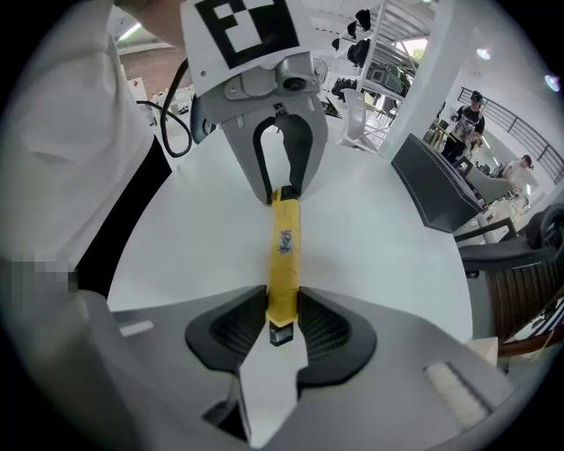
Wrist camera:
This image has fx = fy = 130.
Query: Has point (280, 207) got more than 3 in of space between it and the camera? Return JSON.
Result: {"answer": true}
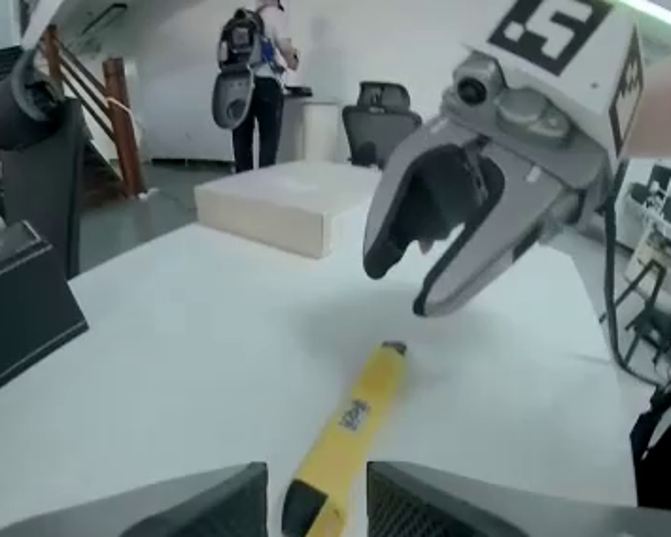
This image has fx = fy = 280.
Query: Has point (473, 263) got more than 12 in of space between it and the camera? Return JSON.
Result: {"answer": false}
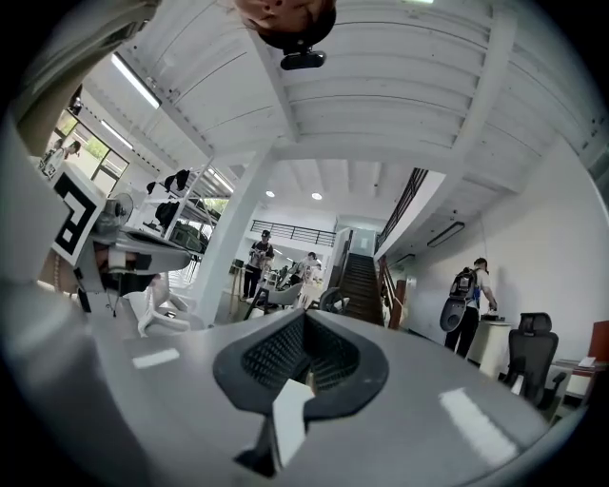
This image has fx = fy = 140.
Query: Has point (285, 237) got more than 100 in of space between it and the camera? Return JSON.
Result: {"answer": true}
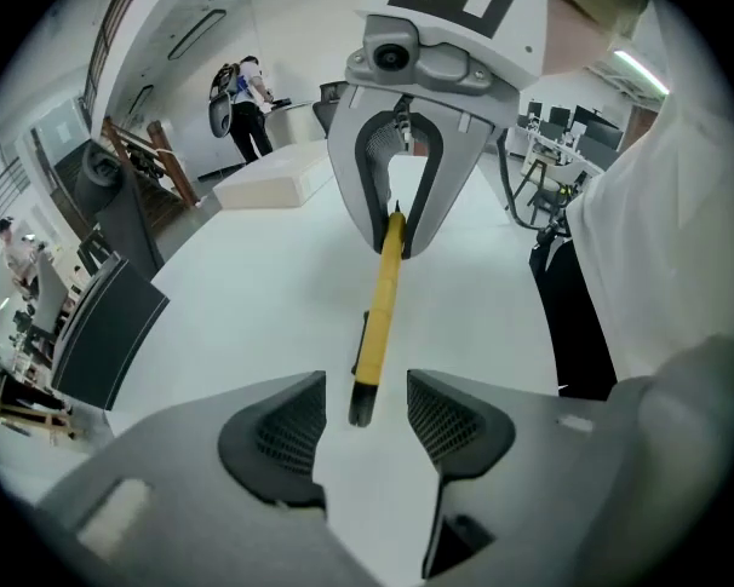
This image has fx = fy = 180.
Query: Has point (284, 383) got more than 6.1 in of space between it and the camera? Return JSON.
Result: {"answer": false}
